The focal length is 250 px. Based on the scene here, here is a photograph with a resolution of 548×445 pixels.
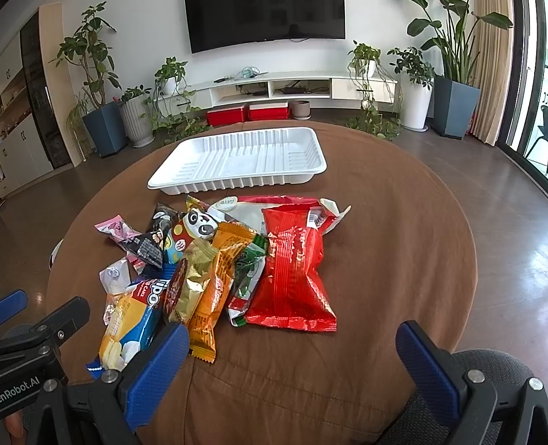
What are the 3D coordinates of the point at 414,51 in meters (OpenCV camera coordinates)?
(1.196, -1.592, 1.597)

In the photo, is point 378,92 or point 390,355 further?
point 378,92

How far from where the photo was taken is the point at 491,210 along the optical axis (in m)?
1.059

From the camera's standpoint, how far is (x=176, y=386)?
158 mm

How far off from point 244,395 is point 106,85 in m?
2.984

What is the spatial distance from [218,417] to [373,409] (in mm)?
111

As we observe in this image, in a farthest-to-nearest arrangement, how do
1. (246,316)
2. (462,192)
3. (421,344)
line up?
(462,192) → (246,316) → (421,344)

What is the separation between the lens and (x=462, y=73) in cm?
145.4

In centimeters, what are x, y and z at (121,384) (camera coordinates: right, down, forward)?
(-4.9, 4.8, 5.4)

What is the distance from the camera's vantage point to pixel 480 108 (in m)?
1.683

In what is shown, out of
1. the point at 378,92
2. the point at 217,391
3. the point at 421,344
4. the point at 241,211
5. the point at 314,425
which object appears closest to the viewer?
the point at 421,344

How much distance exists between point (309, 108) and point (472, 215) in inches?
64.36

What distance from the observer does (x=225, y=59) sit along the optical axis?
1.989 metres

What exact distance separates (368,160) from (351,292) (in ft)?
1.002

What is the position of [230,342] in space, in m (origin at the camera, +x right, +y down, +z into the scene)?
(-0.037, 0.096, 0.186)

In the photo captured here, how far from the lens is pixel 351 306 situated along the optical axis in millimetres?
204

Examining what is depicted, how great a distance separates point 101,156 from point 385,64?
3.025 metres

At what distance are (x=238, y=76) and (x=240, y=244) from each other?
7.714ft

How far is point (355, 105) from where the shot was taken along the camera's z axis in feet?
7.022

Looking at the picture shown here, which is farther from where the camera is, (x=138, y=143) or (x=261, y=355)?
(x=138, y=143)

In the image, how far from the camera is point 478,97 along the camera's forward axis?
1.526 meters

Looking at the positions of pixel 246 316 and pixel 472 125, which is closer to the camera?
pixel 246 316

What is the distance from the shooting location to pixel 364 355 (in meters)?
0.165
